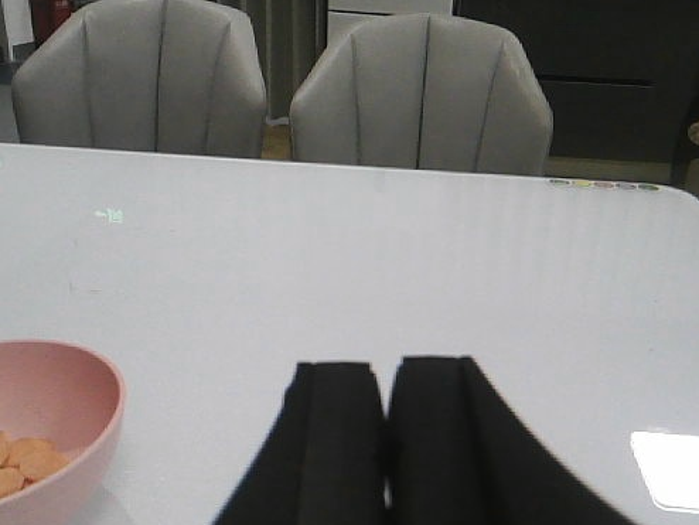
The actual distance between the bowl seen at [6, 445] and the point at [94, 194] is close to 44.6 centimeters.
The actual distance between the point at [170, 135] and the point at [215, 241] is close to 78.2 centimeters.
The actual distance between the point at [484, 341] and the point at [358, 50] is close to 88.5 centimeters.
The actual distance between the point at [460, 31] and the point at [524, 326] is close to 87.4 centimeters.
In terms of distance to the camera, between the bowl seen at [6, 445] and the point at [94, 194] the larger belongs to the point at [94, 194].
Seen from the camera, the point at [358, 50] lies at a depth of 127.5 centimeters.
